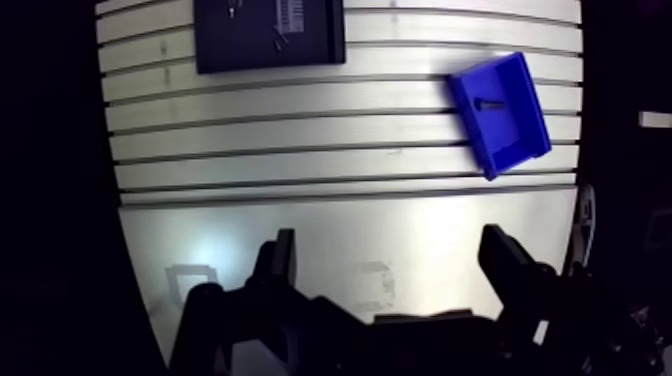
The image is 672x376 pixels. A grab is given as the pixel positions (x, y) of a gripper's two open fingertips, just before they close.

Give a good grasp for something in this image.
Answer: [[514, 120], [543, 104]]

